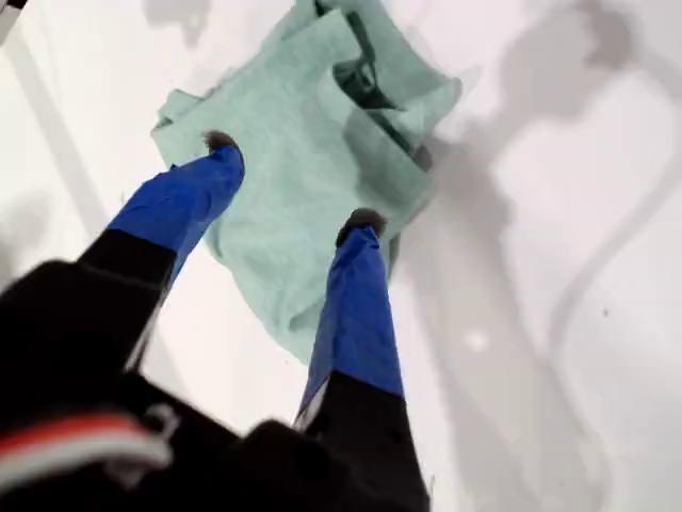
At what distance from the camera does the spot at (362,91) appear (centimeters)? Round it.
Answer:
26 cm
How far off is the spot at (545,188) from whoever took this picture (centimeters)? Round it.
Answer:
24 cm
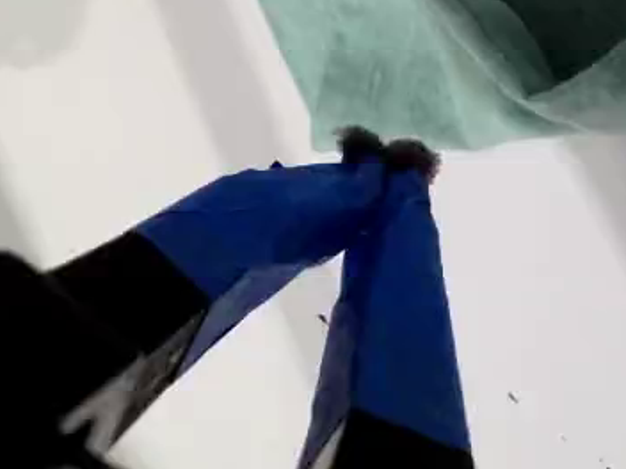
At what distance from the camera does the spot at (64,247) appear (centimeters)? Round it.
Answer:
39 cm
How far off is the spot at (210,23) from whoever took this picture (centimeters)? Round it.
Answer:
29 cm
